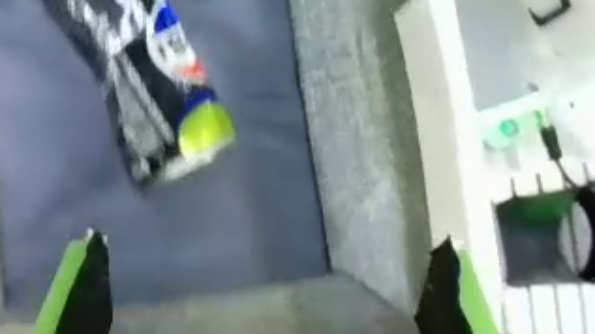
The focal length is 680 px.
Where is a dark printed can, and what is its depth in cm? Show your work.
Position in the image: (171, 124)
Edges: (100, 79), (185, 37)
Size in the image = √((185 - 100)² + (79 - 37)²) = 95 px
True size ≈ 4.1 cm
Depth = focal length × true size / size in the image = 680 × 4.1 / 95 = 29.3 cm
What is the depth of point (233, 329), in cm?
29.4
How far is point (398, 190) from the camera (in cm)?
31.0
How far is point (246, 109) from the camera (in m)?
0.341
